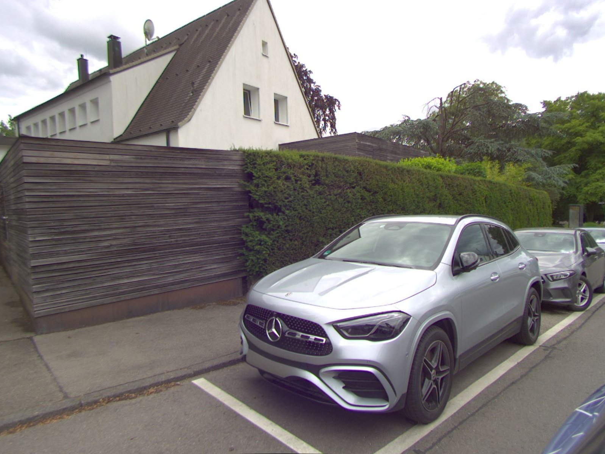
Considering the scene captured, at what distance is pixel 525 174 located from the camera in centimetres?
2071

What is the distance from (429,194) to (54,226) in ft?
27.2

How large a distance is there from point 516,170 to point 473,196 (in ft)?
36.4

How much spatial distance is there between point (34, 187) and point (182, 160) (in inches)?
75.7

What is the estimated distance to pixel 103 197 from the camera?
15.8 feet

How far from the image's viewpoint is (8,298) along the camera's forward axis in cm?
545

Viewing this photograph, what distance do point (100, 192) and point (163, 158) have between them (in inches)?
38.8

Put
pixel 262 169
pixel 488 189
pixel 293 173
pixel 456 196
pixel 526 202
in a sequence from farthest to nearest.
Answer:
1. pixel 526 202
2. pixel 488 189
3. pixel 456 196
4. pixel 293 173
5. pixel 262 169

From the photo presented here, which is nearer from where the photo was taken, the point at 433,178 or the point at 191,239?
the point at 191,239

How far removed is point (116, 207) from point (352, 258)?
326 centimetres

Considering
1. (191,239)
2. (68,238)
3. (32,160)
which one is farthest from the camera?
(191,239)

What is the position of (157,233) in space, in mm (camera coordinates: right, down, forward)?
(-2115, 85, 5379)

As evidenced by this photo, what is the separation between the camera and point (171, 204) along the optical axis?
549 cm

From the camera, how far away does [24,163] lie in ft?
13.8

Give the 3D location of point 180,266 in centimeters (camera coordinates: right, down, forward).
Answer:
(-185, 58, 560)

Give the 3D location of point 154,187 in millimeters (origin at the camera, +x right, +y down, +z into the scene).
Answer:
(-2122, -546, 5276)

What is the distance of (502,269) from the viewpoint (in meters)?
4.10

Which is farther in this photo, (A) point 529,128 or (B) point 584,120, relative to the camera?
(B) point 584,120

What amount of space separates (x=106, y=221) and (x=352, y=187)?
4568 mm

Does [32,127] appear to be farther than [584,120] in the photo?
No

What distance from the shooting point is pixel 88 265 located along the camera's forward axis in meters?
4.73

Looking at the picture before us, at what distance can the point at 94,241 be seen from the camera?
4.77 meters

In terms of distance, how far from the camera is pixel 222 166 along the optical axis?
19.9 ft
